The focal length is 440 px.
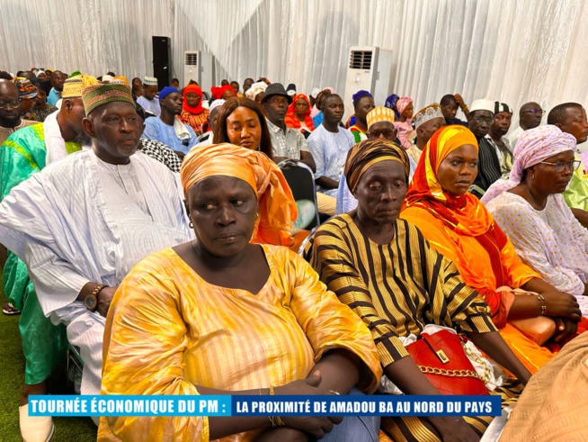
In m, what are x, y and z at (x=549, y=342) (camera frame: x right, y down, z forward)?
(1.26, 0.60, 2.18)

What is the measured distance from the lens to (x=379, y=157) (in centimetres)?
178

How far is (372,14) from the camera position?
8359 millimetres

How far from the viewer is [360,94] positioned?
20.9 ft

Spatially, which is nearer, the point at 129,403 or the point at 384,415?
the point at 129,403

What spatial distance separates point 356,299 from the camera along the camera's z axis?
5.15 ft

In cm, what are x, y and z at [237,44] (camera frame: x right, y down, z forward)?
(-147, -462, 1157)

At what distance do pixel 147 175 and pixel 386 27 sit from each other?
23.5 ft

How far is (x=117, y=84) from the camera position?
86.6 inches

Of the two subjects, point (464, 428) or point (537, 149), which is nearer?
point (464, 428)

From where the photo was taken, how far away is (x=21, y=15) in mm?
12523

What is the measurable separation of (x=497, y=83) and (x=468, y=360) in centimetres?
616

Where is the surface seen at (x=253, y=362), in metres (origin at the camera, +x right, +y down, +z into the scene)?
(-0.11, 0.39, 1.22)

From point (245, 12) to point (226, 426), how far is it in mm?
11551

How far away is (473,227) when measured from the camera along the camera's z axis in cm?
229

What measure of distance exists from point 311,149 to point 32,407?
3.67m

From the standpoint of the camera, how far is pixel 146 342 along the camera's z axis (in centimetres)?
111

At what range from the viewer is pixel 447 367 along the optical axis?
1528mm

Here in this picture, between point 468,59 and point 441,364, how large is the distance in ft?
21.8

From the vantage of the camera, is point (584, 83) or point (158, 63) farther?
point (158, 63)

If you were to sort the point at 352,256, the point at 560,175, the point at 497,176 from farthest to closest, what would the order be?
the point at 497,176
the point at 560,175
the point at 352,256

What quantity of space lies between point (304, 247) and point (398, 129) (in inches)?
205

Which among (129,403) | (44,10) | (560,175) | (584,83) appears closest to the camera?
(129,403)
